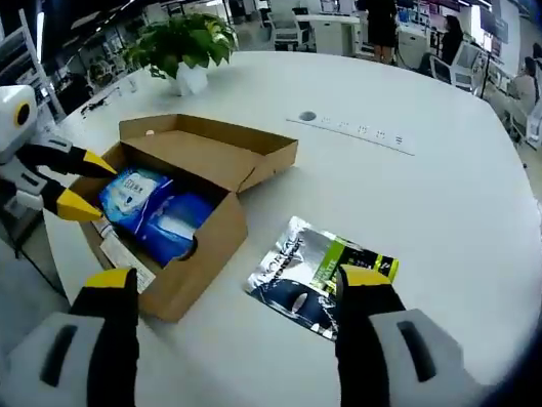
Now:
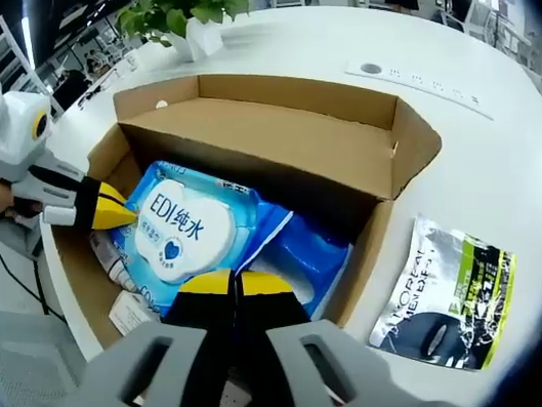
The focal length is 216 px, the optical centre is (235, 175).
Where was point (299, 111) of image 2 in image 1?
[234, 147]
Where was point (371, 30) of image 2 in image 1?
[330, 79]
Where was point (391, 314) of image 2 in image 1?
[262, 274]
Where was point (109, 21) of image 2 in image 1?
[117, 30]
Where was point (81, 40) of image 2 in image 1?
[88, 44]
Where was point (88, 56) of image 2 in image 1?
[93, 62]
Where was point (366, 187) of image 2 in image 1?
[224, 185]
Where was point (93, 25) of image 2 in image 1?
[102, 31]
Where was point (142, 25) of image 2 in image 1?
[145, 59]
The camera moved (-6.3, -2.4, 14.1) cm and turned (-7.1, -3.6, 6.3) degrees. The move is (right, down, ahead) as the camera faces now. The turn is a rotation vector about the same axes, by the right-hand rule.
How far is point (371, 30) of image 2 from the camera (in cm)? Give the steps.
Match in image 1: (330, 79)
Lens distortion: too large to triangulate
Depth by eye ≈ 39.0 cm
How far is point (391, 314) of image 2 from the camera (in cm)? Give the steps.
Match in image 1: (262, 274)
Lens distortion: too large to triangulate
Depth by eye ≈ 10.6 cm
